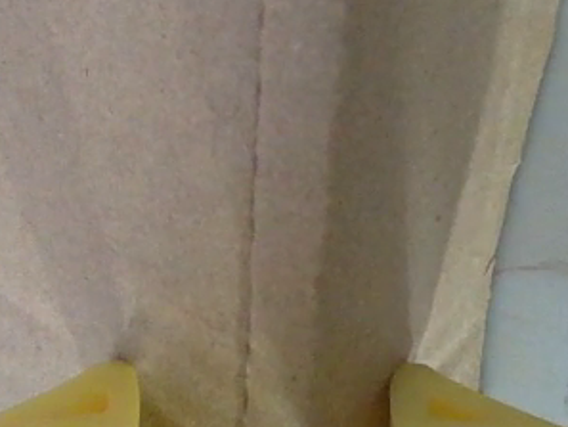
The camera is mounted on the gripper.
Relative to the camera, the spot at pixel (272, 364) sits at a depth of 3.0 inches.
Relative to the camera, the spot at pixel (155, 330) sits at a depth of 3.5 inches.
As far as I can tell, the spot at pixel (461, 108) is 3.2 inches from the camera.
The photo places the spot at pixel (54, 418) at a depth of 3.1 inches.
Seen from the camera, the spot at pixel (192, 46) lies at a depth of 2.7 inches.
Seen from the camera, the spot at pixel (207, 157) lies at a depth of 2.8 inches.
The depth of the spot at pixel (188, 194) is 3.0 inches.
